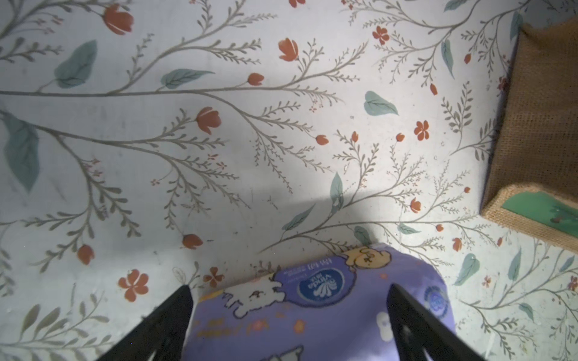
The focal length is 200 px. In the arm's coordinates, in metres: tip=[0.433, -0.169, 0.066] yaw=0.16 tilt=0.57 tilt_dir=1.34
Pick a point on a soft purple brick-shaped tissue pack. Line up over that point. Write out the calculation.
Soft purple brick-shaped tissue pack: at (312, 312)
Where the gripper would land: (277, 270)
Gap right in the picture ≈ 0.012 m
Gap up in the picture ≈ -0.009 m
Picture right, in the arm's axes = (cos(yaw), sin(yaw)) = (cos(0.16), sin(0.16)) = (0.987, 0.159)
Picture up, in the arm's axes = (-sin(yaw), cos(yaw)) = (-0.159, 0.987)
Move = gap right * picture right + gap up * picture up = 0.012 * (0.987, 0.159) + (-0.009) * (-0.159, 0.987) = (0.013, -0.007) m
New position = tip + move = (0.433, -0.169) + (0.013, -0.007) = (0.446, -0.176) m
Length of the move = sqrt(0.013^2 + (-0.007)^2) = 0.015 m
Lined up before moving (within 0.02 m)? 0.015 < 0.02, so yes
